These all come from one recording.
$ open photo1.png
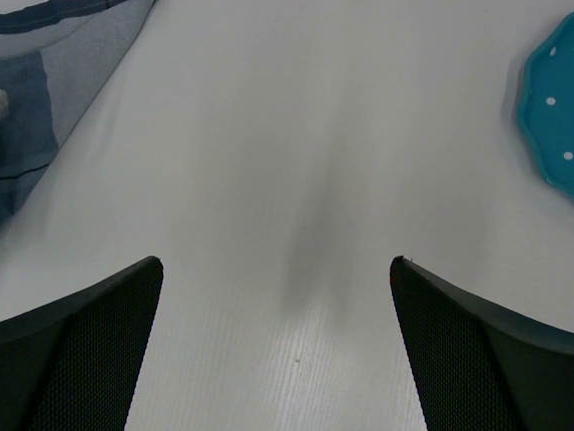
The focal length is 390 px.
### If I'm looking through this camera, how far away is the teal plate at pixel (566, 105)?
33.0 cm

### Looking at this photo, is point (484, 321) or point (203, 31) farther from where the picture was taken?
point (203, 31)

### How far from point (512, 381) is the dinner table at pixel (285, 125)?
32.6 cm

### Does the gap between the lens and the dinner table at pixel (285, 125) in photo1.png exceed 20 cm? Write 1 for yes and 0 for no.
1

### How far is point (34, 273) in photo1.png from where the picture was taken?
38.3 cm

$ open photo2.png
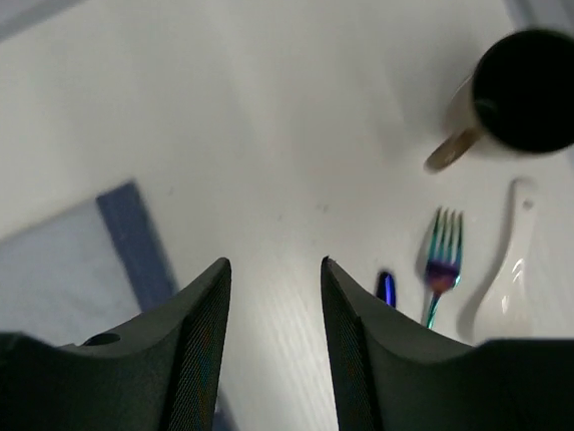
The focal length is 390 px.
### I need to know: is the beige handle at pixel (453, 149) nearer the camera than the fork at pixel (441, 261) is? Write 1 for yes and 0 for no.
1

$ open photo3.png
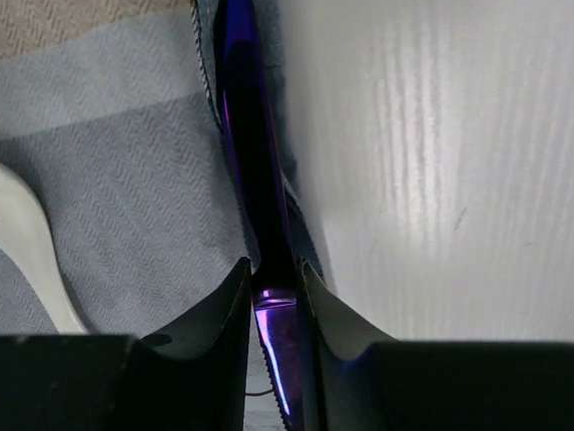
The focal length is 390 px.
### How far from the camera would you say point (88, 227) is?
16.6 cm

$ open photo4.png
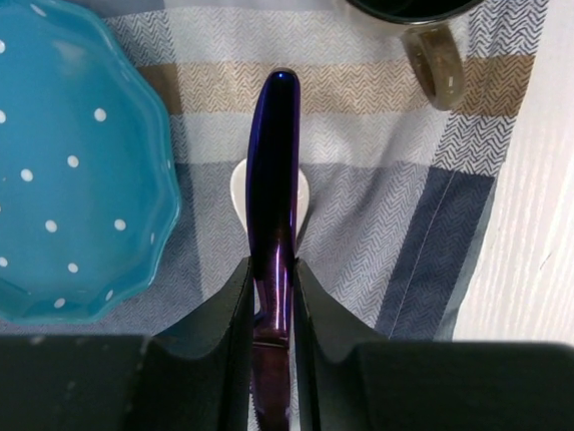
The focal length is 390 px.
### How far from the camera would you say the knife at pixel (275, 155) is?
13.4 cm

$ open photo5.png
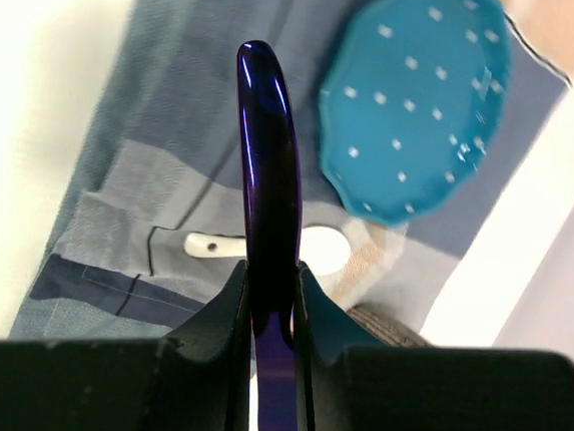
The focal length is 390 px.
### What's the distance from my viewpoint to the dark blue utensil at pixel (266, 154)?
10.6 cm

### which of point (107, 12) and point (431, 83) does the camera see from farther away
point (431, 83)

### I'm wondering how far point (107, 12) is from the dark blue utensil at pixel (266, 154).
15.5 cm

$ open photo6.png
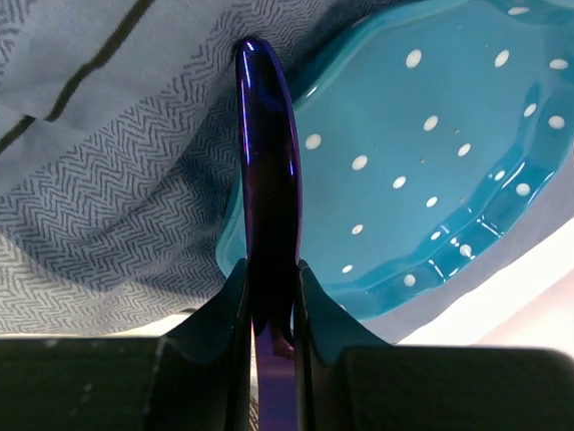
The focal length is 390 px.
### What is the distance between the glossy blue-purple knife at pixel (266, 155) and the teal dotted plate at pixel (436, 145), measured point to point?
11.2 cm

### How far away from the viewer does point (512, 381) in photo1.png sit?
7.3 cm

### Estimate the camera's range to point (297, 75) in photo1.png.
38.2 cm

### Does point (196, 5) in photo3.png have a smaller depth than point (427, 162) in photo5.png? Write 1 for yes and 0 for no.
1

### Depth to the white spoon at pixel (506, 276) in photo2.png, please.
28.2 cm

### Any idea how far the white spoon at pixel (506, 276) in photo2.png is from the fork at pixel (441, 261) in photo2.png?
4.8 cm

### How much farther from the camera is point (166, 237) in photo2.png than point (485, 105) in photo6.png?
12.7 cm

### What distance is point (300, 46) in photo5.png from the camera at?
24.9 cm

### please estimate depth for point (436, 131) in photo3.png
14.2 cm

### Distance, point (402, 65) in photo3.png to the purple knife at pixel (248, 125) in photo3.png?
5.6 cm

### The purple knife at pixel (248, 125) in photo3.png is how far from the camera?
12.9 cm

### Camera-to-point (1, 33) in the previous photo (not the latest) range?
18.3 cm

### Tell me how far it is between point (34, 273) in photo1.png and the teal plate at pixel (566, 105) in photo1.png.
51.1 cm

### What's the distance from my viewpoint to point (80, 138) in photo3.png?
14.8 cm

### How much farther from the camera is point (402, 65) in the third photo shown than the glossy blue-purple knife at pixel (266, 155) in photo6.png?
2.7 cm

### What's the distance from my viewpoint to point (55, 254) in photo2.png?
31.3 cm

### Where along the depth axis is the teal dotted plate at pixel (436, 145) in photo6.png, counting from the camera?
18.6 cm

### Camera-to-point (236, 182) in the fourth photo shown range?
21.2 cm

